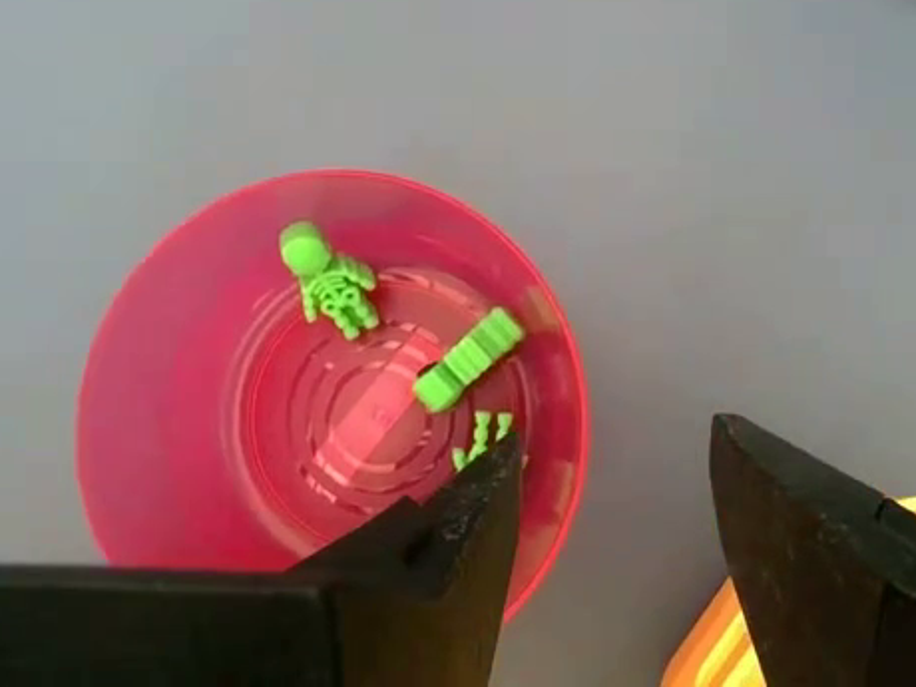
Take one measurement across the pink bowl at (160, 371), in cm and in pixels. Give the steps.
True size ≈ 11.5 cm
Edge pixels: (92, 346), (588, 418)
Size in pixels = √((588 − 92)² + (418 − 346)²) = 501 px
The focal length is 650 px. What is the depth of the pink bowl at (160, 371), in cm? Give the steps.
Depth = focal length × true size ÷ size in pixels = 650 × 11.5 ÷ 501 = 14.9 cm
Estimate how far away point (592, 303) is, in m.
0.192
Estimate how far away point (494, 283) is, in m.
0.170
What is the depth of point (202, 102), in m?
0.199
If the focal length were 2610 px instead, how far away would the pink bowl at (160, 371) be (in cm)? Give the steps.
Depth = focal length × true size ÷ size in pixels = 2610 × 11.5 ÷ 501 = 59.9 cm
